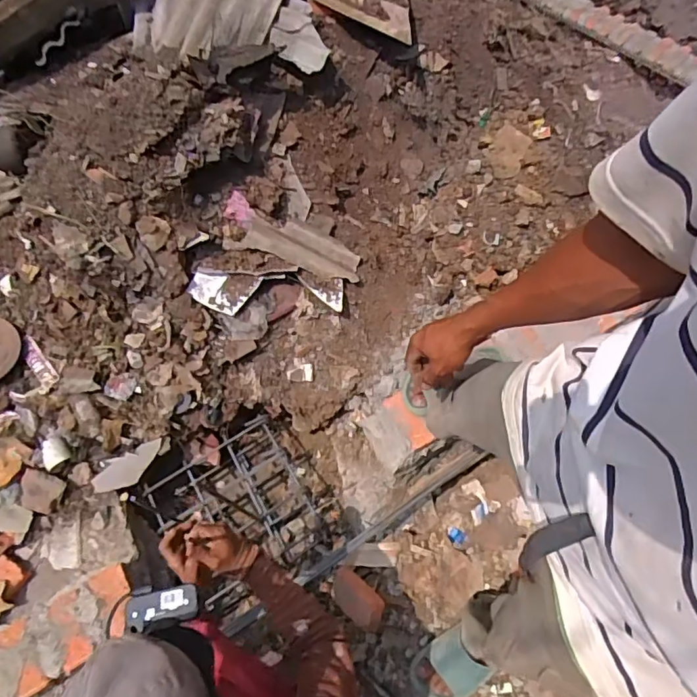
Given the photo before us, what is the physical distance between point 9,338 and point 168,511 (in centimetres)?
63.9

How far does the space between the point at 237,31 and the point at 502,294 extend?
1.308 metres

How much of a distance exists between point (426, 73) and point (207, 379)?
43.32 inches

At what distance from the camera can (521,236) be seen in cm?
155.6

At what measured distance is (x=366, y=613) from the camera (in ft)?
4.171

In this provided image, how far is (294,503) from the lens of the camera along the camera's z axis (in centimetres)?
158.2

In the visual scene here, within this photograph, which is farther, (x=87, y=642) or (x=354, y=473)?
(x=354, y=473)

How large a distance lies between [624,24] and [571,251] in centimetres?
234.4

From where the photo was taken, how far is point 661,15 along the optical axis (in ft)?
7.156

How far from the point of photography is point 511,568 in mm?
1289

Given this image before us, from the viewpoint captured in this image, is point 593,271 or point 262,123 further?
point 262,123

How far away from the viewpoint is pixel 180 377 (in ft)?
4.609

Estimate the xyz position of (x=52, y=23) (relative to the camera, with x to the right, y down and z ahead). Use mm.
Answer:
(-793, -872, 1403)

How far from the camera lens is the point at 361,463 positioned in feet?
5.017

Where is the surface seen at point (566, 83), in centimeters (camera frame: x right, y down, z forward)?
(76.6, -93.0, 183.8)

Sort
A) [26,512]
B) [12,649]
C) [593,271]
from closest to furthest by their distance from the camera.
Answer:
[593,271] → [12,649] → [26,512]

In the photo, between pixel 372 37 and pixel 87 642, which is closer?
pixel 87 642

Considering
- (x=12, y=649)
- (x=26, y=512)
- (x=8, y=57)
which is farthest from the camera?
(x=8, y=57)

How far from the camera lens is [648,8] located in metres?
2.201

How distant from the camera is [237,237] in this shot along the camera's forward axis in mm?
1398

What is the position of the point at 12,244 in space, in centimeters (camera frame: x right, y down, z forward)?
(-90.8, -28.0, 141.2)

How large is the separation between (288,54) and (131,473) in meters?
1.210

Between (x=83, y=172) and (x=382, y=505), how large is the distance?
1172 millimetres
